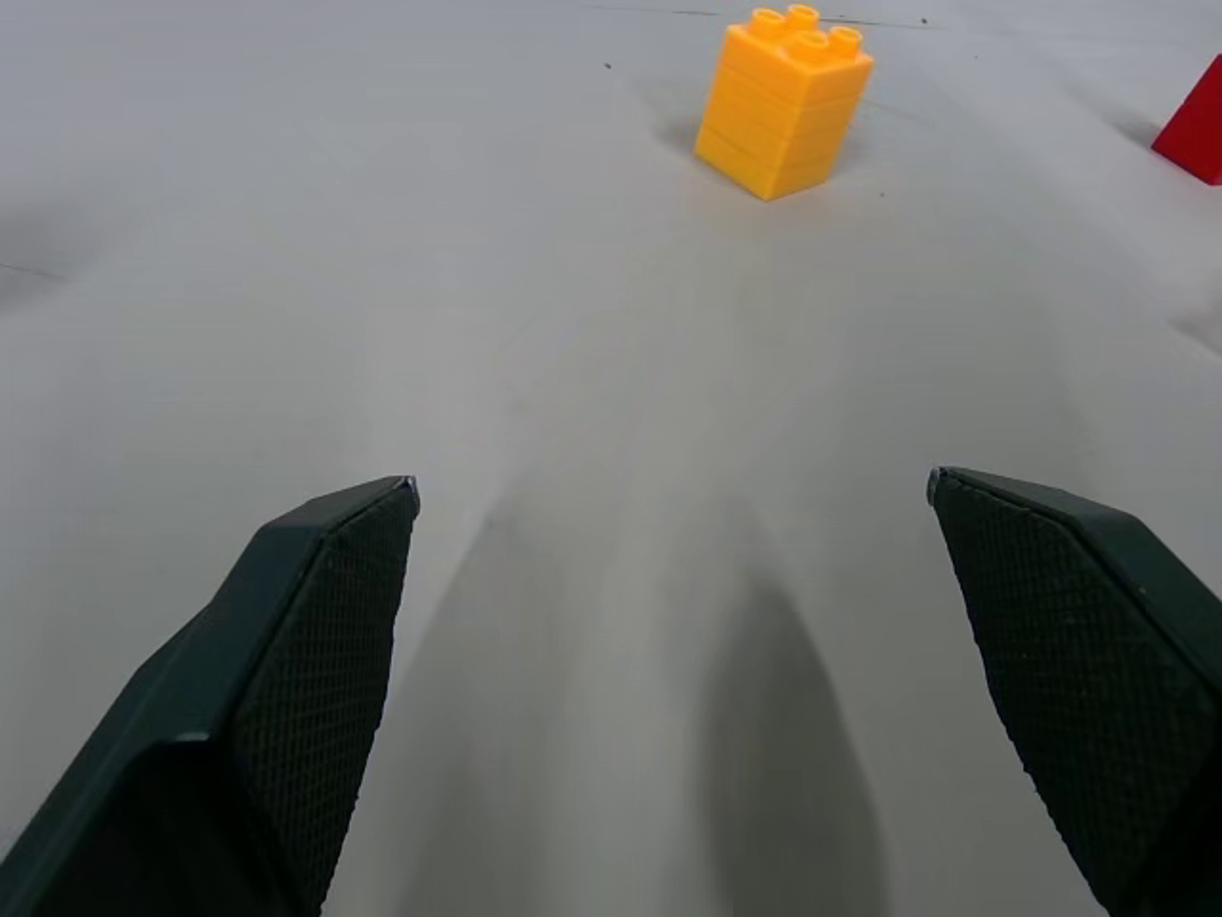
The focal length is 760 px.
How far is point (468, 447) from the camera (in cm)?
13.8
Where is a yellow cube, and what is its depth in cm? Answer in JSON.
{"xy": [785, 104], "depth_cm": 19.9}
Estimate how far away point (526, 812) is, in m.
0.098
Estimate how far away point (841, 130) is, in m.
0.218
